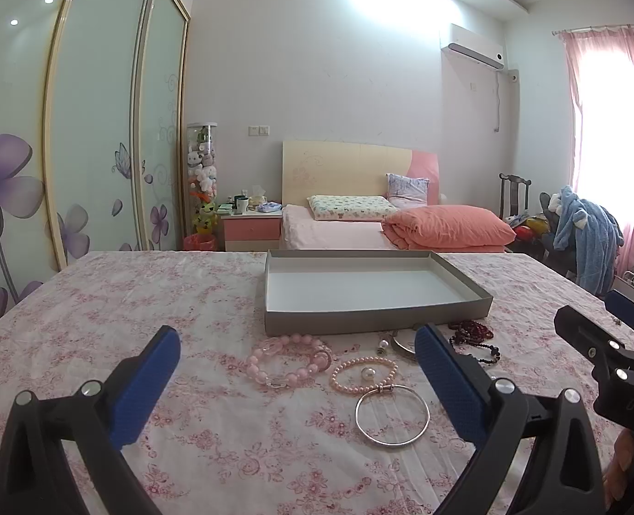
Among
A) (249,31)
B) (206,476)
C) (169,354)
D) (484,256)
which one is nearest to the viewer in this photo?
(169,354)

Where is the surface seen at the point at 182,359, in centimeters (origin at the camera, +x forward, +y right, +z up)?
(26.5, -14.3, -11.1)

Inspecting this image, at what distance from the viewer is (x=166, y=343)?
0.09m

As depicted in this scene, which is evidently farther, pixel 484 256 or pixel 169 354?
pixel 484 256

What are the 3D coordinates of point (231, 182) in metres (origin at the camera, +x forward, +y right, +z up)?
(2.299, -0.728, 0.646)

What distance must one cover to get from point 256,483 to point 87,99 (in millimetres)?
1403

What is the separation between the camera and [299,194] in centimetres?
235.3

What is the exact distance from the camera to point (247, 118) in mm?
2138

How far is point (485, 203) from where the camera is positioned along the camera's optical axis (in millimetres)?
2794

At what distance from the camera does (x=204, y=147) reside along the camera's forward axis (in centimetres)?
196.5

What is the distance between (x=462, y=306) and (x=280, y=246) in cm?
182.6

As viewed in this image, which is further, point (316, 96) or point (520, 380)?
point (316, 96)

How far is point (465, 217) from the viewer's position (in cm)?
141.3

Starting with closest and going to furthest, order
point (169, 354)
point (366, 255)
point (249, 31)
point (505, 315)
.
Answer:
point (169, 354) < point (505, 315) < point (366, 255) < point (249, 31)

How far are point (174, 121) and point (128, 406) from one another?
2423 millimetres

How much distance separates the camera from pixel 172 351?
9.7 centimetres

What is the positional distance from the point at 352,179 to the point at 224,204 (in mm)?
1142

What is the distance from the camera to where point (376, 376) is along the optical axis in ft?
0.88

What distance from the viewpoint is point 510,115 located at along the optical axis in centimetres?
246.7

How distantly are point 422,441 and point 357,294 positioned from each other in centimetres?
26.4

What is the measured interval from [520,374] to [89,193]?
1472 millimetres

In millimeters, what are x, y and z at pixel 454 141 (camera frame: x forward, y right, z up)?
(2494, 1429, 1168)

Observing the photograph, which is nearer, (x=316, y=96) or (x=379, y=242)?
(x=379, y=242)
